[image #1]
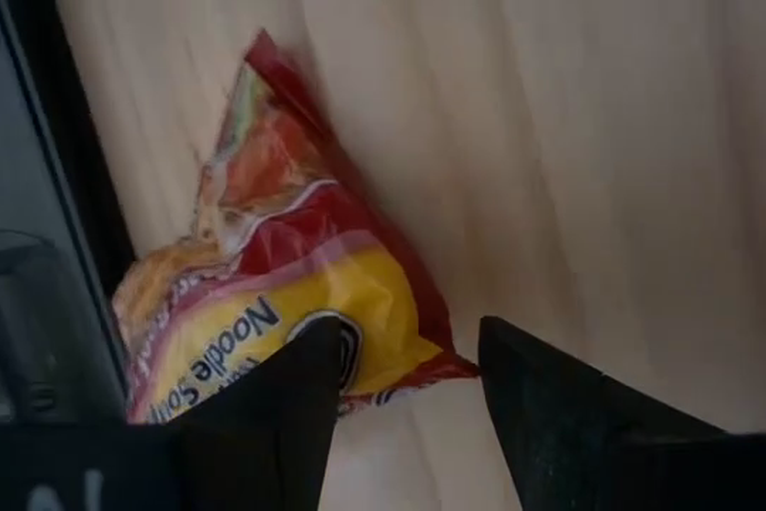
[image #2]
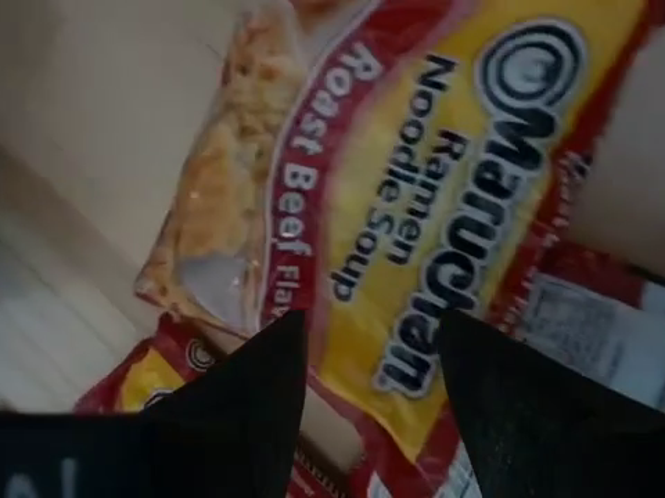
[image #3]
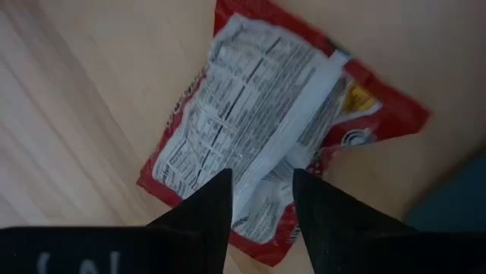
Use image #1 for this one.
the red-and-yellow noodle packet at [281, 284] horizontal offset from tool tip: Left 0.04 metres
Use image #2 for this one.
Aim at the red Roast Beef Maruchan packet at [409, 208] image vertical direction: Up
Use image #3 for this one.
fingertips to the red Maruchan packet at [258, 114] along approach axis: 0.02 metres
